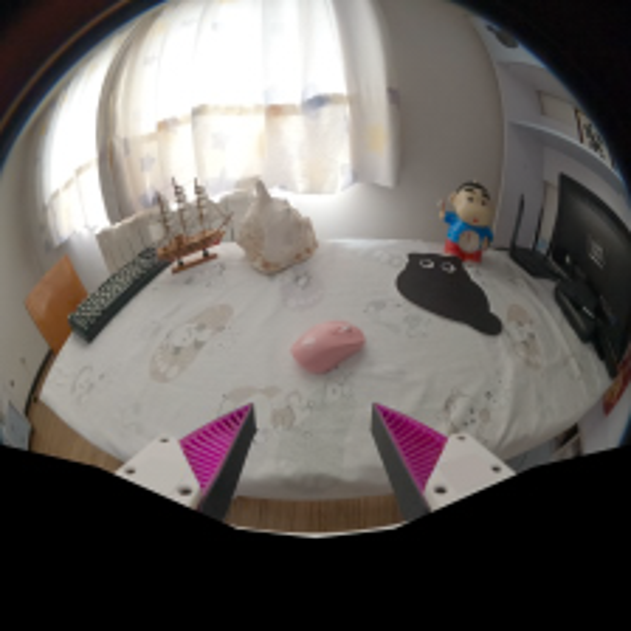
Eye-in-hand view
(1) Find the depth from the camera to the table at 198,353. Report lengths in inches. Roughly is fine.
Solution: 14 inches, roughly.
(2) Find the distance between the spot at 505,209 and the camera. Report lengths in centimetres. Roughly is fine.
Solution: About 71 centimetres.
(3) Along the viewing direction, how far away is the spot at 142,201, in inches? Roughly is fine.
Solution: Close to 28 inches.
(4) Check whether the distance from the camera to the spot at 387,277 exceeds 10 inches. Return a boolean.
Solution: True
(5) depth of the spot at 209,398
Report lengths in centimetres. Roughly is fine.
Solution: That's 30 centimetres.
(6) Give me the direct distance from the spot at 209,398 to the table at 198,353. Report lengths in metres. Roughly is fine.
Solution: Best guess: 0.09 metres.
